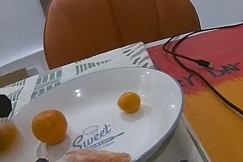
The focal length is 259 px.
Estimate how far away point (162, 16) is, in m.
0.757
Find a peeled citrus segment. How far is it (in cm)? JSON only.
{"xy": [97, 161], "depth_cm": 21.4}
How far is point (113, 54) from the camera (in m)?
0.525
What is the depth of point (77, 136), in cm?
29.2
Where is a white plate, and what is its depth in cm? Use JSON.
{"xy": [160, 95], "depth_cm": 28.2}
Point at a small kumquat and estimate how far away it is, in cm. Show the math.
Location: (128, 103)
Endpoints: (117, 103), (141, 103)
Span in pixels = 141 - 117 = 24 px
Physical span ≈ 2.7 cm
Distance = focal length * physical span / span in pixels = 259 * 2.7 / 24 = 29.1 cm
